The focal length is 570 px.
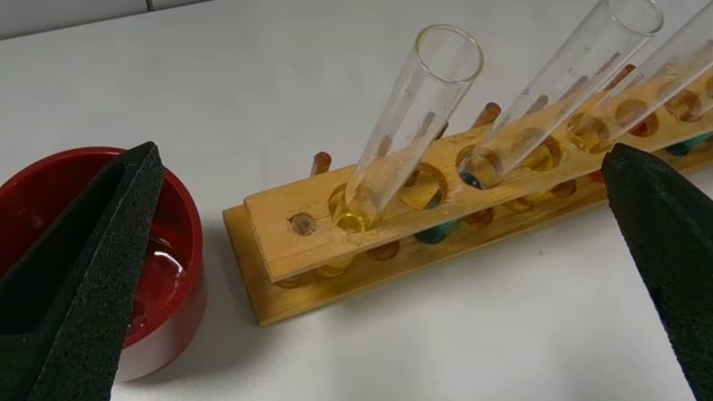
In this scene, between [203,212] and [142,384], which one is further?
[203,212]

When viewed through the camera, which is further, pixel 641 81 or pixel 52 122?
pixel 52 122

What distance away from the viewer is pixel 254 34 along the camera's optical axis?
36.9 cm

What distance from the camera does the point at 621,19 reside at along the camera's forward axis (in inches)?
6.31

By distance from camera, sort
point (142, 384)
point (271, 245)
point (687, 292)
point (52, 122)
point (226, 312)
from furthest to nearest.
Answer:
point (52, 122) > point (226, 312) > point (142, 384) > point (271, 245) > point (687, 292)

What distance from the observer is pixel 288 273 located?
0.708ft

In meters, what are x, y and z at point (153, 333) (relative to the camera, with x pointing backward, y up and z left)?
(-0.203, -0.047, 0.073)

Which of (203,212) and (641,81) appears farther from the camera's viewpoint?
(203,212)

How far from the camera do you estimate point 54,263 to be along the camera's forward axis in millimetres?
86

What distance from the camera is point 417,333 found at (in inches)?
11.91

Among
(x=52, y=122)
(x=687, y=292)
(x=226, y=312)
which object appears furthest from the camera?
(x=52, y=122)

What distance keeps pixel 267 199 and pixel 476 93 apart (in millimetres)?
202

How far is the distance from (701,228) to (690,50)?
5.82 inches

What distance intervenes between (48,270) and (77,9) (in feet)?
1.026

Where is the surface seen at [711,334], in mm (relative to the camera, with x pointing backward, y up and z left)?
(-90, -20, -54)

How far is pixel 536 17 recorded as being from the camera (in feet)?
1.363

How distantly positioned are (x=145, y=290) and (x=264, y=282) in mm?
60

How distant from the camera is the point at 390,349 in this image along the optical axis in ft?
0.973

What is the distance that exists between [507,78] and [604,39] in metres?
0.226

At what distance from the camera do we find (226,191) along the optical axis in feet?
1.047

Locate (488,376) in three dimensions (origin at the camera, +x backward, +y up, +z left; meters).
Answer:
(-0.299, -0.090, -0.068)

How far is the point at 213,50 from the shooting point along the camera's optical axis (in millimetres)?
359

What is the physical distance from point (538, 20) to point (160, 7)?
26.6 cm
